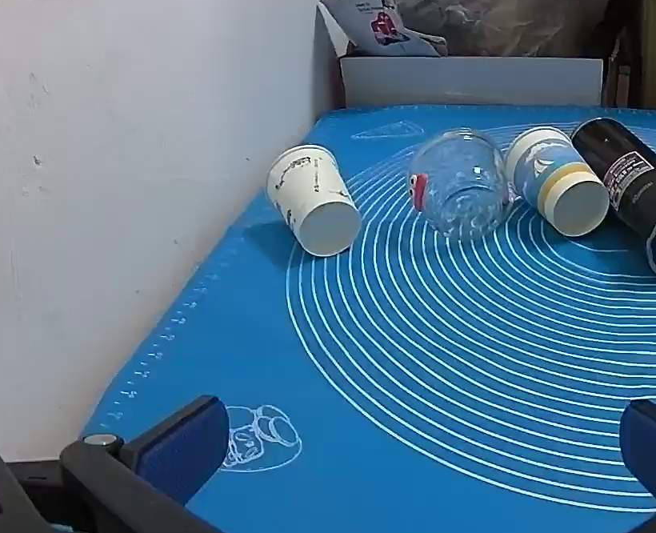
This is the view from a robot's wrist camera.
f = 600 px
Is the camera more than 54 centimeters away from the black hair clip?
Black hair clip not visible
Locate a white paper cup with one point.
(314, 209)
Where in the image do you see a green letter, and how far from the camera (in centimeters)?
Not in the image
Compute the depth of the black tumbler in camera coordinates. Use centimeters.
36.3 centimeters
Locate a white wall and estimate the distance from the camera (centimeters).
(26, 59), 31.3 centimeters
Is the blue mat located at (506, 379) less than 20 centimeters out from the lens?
No
